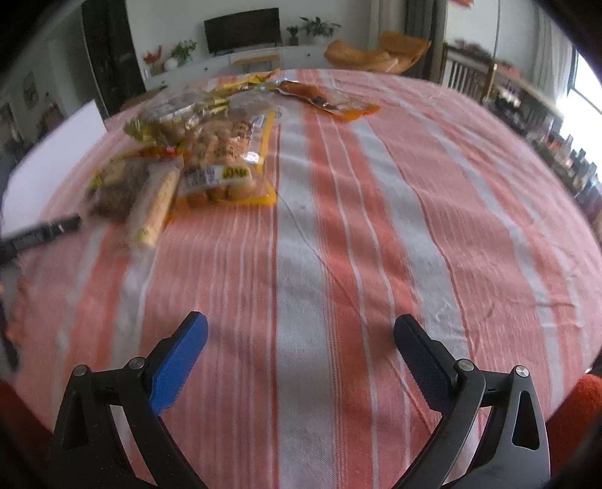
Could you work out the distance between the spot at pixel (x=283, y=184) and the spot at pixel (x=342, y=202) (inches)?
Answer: around 2 in
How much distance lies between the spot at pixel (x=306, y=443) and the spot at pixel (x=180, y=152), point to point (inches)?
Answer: around 11 in
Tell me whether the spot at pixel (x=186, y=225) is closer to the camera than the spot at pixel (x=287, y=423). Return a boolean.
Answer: false
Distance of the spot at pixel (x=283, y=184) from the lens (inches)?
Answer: around 7 in
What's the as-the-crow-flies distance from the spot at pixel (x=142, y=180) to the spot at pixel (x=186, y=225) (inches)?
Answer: around 3 in
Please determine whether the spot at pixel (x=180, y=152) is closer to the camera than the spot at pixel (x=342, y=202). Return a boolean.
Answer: false
